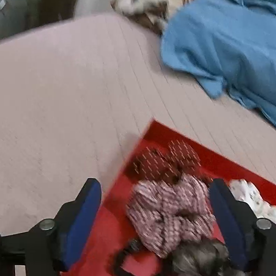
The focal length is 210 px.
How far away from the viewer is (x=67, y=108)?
11.97 inches

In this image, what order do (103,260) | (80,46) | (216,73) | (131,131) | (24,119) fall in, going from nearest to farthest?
(103,260) < (24,119) < (131,131) < (80,46) < (216,73)

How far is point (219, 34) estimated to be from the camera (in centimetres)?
49.2

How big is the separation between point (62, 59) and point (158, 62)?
0.778 feet

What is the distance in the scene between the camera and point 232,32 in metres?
0.50

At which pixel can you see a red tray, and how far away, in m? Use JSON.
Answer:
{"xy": [263, 184], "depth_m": 0.276}

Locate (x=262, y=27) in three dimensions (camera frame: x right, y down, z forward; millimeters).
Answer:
(389, -349, 518)

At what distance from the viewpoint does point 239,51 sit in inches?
18.58

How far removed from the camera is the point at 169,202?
19.4 cm

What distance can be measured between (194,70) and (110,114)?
10.80 inches

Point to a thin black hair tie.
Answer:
(130, 271)

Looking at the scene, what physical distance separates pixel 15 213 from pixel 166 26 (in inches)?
21.93

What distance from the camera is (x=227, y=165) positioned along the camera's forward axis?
28.1cm

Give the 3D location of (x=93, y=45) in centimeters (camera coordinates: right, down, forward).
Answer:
(-11.2, -22.5, 47.6)

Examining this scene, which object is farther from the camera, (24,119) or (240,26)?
(240,26)

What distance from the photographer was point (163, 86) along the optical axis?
1.429ft

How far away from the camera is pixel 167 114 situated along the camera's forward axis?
1.209ft

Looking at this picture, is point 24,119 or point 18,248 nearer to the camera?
point 18,248

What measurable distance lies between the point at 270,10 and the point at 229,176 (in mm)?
685
